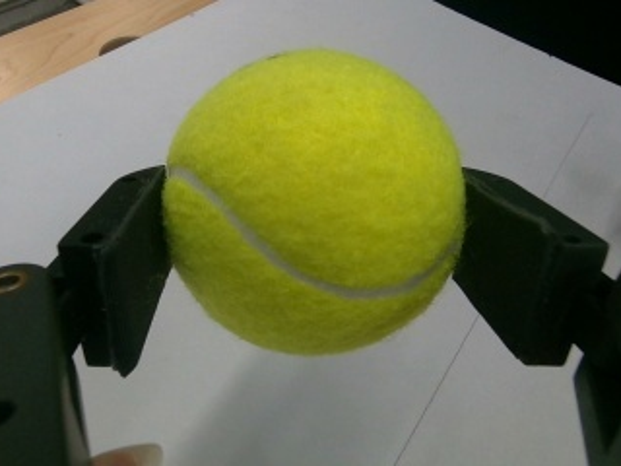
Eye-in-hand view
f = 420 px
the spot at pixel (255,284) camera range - 86 mm
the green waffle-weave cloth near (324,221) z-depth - Not in this picture
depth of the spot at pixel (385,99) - 86 mm
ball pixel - (313,200)
